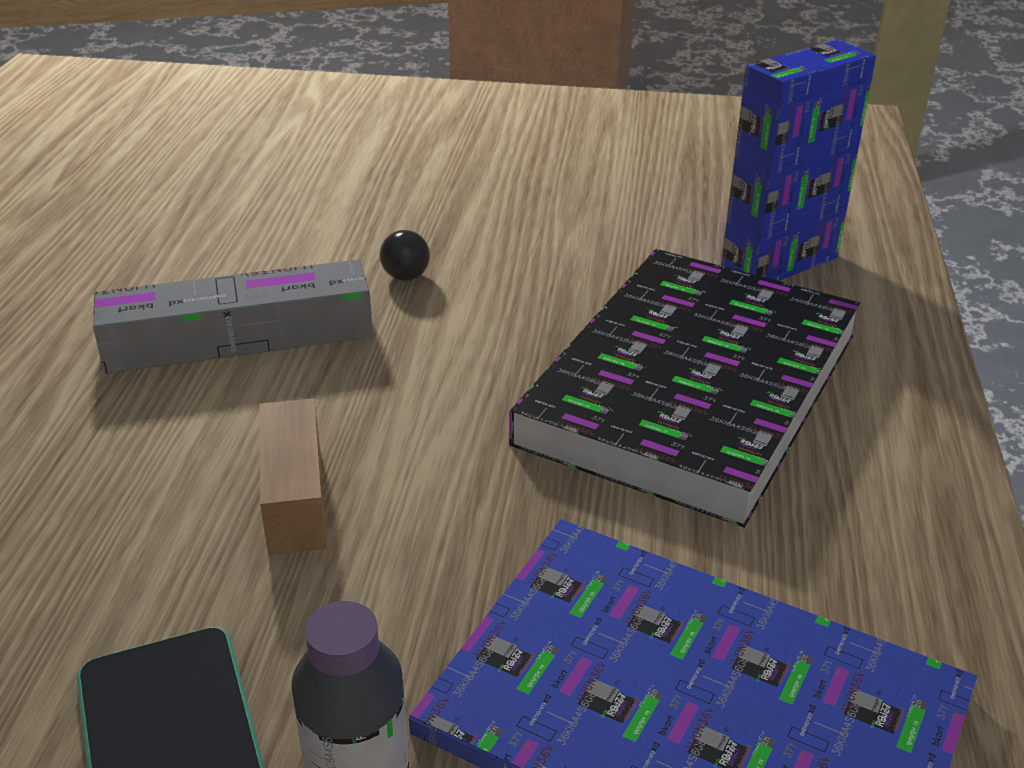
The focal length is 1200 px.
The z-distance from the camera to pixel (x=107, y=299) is 82.8 centimetres.
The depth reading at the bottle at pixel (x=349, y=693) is 50.0 centimetres.
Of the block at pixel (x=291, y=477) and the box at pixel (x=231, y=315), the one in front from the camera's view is the block.
